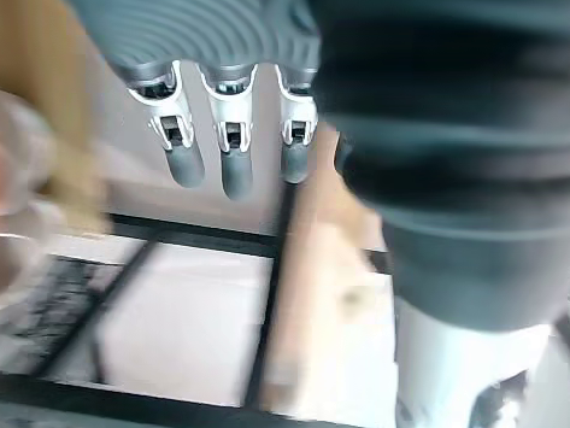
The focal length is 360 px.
How far is point [350, 199] away from point [168, 6] (centimeters)? Leave out the unit.
14.0
Distance of point [433, 293] relative to point [479, 164] (centimeters)? Leave out the unit.
2.1
Of the two, point [280, 40] and point [479, 164], which is closest to the camera?
point [479, 164]
Which of point [404, 192] and point [335, 191] is the camera farther from?
point [335, 191]
Which is the more faraway one, point [433, 293] or point [350, 199]?
point [350, 199]
How far off is point [168, 6] from whoever took this picture (centimeters)? Leave out the unit.
7.5
I'd like to know the distance between point [280, 40] and point [335, 191]. Report lengths in centimeters. Leave out the unit.
11.9
